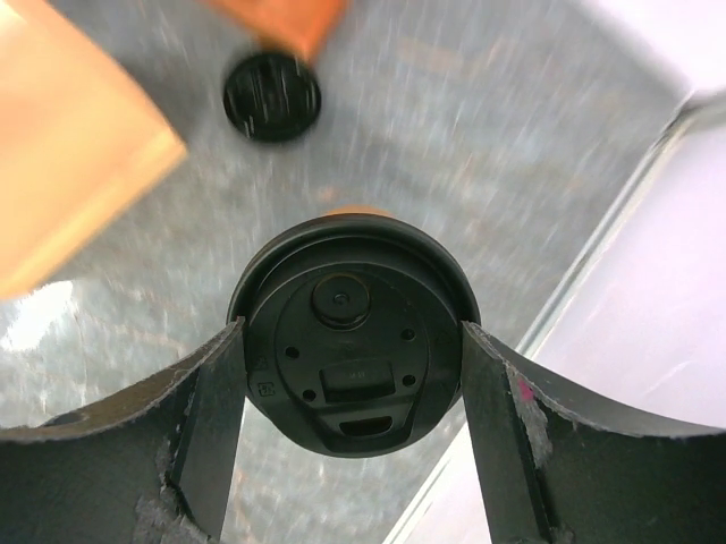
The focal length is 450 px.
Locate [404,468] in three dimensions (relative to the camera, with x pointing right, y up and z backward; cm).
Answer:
(4.8, -21.7, -48.9)

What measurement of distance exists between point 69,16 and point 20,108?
0.243 metres

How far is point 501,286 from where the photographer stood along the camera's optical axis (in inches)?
19.15

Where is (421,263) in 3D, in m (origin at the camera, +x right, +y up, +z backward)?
(0.019, 0.003, -0.140)

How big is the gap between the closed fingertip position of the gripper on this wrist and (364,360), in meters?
0.010

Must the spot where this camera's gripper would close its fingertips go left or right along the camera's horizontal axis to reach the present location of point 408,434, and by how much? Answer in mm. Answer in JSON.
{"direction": "right", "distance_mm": 19}

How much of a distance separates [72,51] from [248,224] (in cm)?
22.6

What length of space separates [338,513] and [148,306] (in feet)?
0.986

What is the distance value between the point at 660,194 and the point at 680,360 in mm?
223

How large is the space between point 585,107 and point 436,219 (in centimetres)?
20.9

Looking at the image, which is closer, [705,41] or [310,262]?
[310,262]

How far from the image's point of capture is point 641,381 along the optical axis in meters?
0.375

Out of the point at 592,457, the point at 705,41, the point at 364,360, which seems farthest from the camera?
the point at 705,41

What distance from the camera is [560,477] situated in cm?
7.5

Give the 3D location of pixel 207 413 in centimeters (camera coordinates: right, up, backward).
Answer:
(-3.6, -3.3, -10.3)

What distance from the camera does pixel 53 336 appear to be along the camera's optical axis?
16.84 inches

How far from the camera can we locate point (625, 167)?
49.5cm

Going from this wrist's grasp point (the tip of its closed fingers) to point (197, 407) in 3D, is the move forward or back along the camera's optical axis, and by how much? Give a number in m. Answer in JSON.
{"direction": "back", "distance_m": 0.051}

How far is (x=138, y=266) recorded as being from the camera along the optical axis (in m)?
0.433

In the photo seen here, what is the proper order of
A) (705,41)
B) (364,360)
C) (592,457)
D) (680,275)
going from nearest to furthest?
1. (592,457)
2. (364,360)
3. (680,275)
4. (705,41)

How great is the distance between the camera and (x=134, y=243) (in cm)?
43.1

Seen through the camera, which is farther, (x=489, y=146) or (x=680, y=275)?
(x=489, y=146)

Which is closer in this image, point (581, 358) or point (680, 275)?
point (680, 275)

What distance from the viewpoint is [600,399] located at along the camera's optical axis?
0.085 m

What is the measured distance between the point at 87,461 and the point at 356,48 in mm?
461

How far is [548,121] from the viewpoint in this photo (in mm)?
478

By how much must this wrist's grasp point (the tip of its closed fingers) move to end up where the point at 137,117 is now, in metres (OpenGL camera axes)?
(-0.161, 0.135, -0.173)
